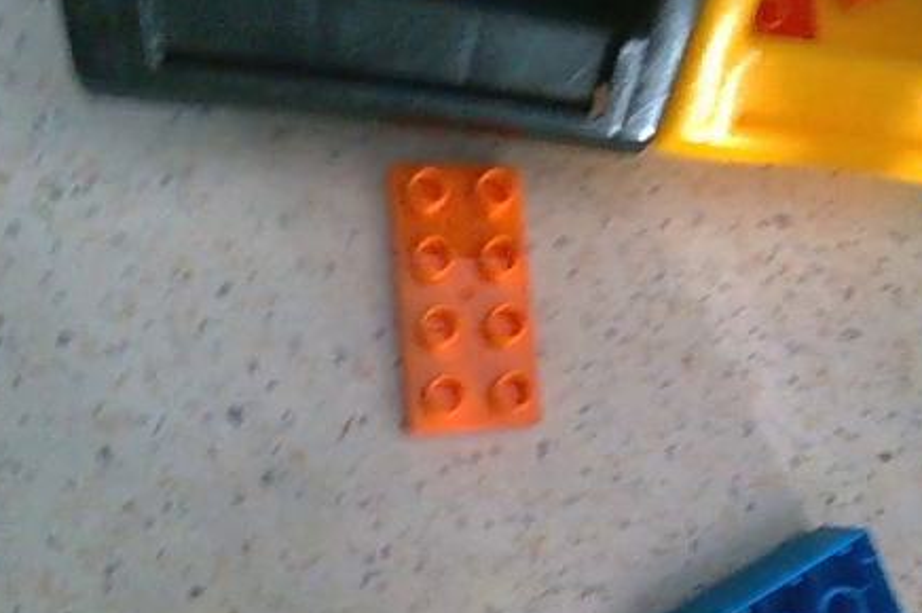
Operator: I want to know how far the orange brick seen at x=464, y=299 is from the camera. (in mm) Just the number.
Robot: 193
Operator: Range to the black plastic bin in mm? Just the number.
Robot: 152
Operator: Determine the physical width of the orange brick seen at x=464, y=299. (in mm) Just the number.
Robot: 31
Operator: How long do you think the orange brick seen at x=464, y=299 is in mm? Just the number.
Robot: 63
